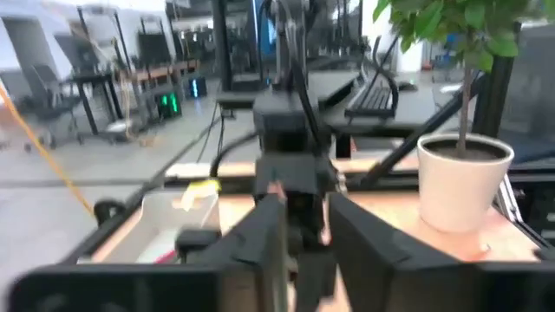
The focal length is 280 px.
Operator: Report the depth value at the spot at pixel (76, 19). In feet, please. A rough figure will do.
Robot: 14 feet.
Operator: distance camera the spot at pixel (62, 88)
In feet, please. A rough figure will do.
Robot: 14 feet.
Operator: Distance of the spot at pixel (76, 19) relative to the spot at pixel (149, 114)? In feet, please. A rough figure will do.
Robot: 6 feet.
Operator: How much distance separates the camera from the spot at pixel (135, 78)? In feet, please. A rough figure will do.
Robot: 15 feet.
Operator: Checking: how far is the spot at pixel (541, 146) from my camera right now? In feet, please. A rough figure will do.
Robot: 5 feet.
